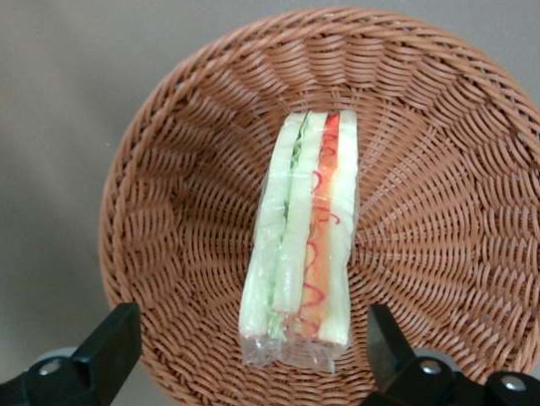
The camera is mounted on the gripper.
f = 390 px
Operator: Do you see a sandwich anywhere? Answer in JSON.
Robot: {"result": true}
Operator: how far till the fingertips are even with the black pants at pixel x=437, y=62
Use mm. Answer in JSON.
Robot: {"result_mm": null}
